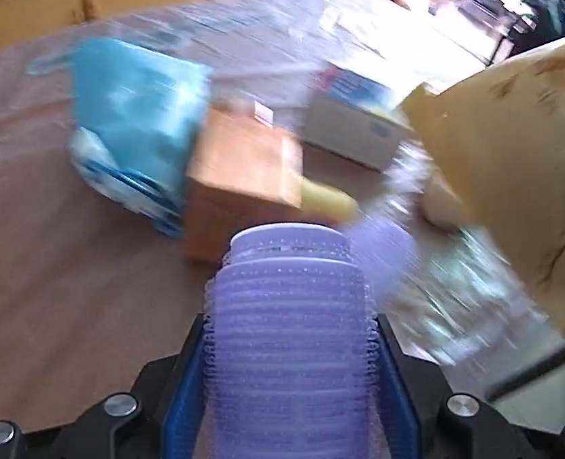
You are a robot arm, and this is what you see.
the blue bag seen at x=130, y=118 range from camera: 21.2 cm
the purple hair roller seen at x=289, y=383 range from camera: 9.3 cm
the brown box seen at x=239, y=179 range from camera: 17.7 cm
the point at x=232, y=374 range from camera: 9.8 cm
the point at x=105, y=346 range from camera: 18.5 cm
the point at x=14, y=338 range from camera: 17.6 cm
